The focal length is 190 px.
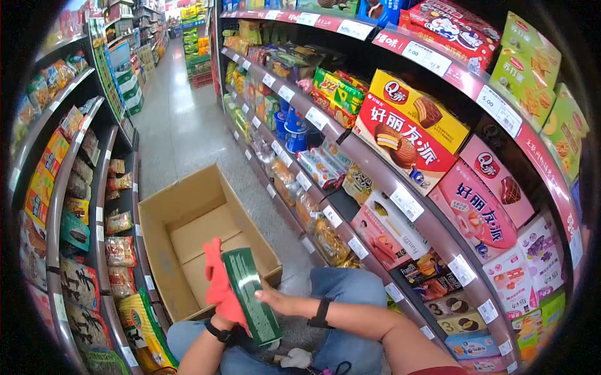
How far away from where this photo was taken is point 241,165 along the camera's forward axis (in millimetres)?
1272

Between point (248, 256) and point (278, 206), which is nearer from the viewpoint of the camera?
point (248, 256)

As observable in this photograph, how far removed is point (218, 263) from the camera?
1.046 feet

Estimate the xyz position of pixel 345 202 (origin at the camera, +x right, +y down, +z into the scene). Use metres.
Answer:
(0.164, 0.079, 0.686)

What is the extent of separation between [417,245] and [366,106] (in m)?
0.358

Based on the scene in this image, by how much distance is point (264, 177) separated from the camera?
3.958 ft

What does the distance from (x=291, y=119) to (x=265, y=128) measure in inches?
9.84

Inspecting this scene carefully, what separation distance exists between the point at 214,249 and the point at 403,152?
44.5 centimetres

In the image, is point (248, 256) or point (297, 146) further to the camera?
point (297, 146)

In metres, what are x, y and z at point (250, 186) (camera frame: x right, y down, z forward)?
(-0.310, 0.038, 1.174)

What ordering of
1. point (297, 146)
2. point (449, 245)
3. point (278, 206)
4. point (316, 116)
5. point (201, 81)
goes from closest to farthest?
point (449, 245)
point (316, 116)
point (297, 146)
point (278, 206)
point (201, 81)

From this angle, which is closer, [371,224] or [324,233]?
[371,224]

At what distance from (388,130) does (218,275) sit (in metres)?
0.454

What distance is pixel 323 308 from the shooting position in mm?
343

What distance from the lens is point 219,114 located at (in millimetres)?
1632

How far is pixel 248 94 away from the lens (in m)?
0.979

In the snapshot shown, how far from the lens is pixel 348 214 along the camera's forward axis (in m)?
0.647

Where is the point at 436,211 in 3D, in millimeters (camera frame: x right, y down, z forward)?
(292, 66, 331)

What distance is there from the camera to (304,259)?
0.929 m

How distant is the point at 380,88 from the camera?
1.141ft

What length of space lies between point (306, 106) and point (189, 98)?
197.3 cm

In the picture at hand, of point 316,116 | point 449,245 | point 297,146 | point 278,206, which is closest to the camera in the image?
point 449,245

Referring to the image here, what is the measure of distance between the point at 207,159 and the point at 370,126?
1.230 m
